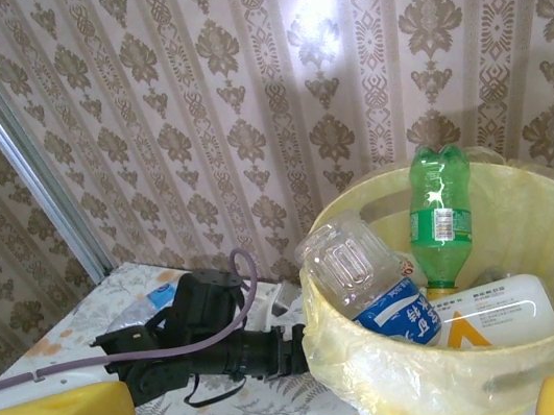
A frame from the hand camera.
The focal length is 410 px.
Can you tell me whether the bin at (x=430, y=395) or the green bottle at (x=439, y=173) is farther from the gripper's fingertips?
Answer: green bottle
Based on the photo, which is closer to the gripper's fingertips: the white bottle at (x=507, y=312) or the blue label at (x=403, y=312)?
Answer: blue label
